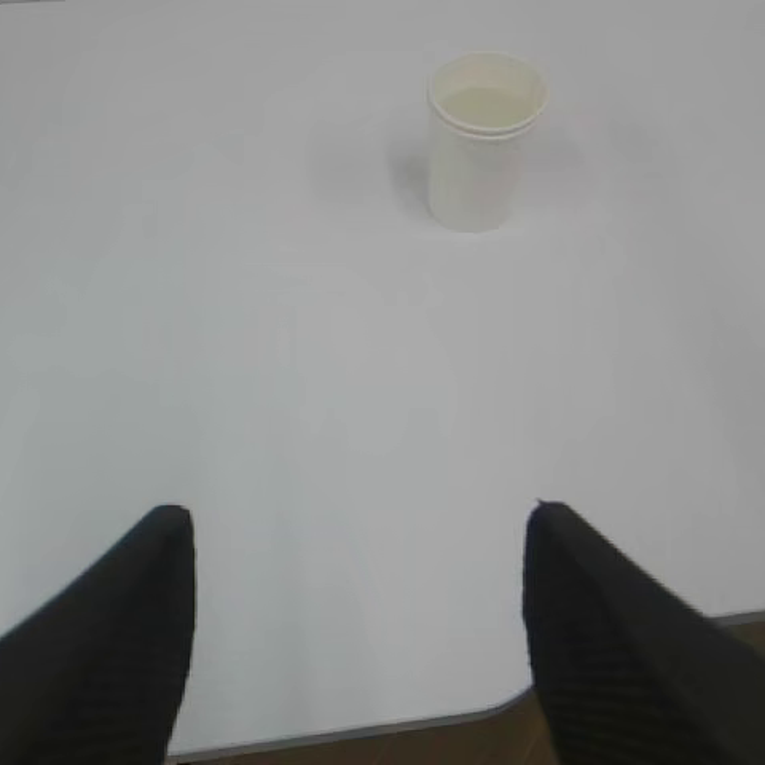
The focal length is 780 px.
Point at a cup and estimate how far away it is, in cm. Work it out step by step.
Position in the image: (485, 96)
Edge pixels: (487, 53), (487, 230)
Span in the image = 230 - 53 = 177 px
Real span ≈ 10.0 cm
Distance = focal length · real span / span in the image = 780 · 10.0 / 177 = 44.1 cm
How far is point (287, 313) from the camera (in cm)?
44.3
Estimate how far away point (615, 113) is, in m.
0.558
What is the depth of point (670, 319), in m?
0.441
